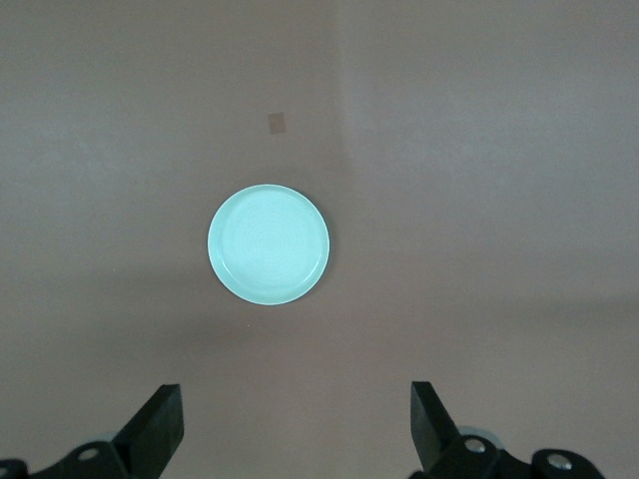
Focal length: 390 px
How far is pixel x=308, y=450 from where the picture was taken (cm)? About 64.5 cm.
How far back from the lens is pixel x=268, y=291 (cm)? It's 60.8 cm away.
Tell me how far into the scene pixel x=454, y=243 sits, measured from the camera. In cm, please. It's 59.9 cm away.
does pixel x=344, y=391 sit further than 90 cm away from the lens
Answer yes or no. No
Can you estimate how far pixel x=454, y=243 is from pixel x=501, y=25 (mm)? My estimate is 327 mm.
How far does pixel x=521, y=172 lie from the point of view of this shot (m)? Somewhere near 0.583 m.
